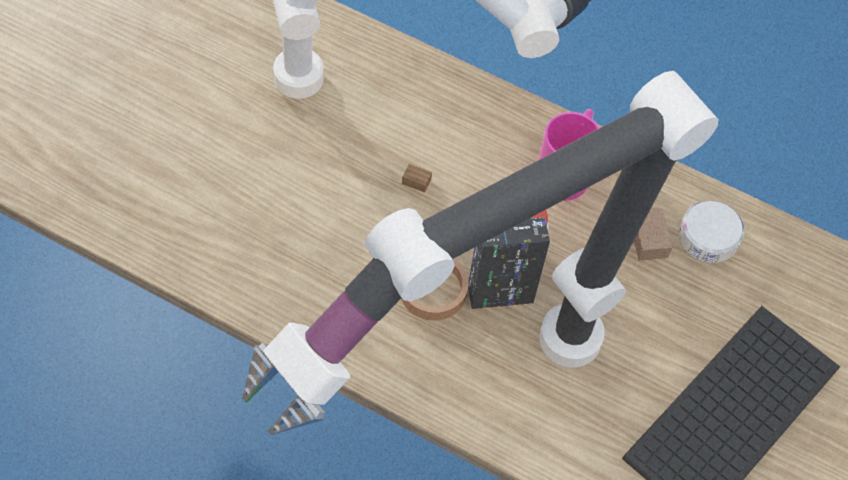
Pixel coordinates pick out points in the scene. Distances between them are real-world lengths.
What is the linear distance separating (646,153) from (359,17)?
2.601 feet

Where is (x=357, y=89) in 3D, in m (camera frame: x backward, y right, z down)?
(-2.039, -0.097, -0.220)

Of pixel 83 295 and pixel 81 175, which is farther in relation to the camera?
pixel 83 295

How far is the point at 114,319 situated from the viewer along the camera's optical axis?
9.448ft

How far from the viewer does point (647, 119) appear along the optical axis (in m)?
1.418

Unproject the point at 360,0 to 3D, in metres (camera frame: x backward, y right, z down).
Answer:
(-3.333, -0.152, -0.573)

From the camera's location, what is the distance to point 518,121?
6.647 ft

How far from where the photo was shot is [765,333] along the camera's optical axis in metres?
1.856

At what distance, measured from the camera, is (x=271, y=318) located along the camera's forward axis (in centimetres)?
184.6

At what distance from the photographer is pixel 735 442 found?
177.6cm

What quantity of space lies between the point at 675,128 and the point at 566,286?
13.61 inches

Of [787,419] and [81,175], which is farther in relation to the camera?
[81,175]

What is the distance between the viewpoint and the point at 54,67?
202.9cm

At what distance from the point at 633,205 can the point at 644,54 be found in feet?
6.000

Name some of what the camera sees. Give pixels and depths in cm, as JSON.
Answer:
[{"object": "keyboard", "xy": [734, 405], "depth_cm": 180.1}, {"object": "block", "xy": [416, 178], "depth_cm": 194.4}]

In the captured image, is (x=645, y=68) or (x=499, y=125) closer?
(x=499, y=125)

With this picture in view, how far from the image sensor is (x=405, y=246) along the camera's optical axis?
4.459 ft

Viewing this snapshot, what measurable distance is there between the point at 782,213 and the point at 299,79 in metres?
0.714
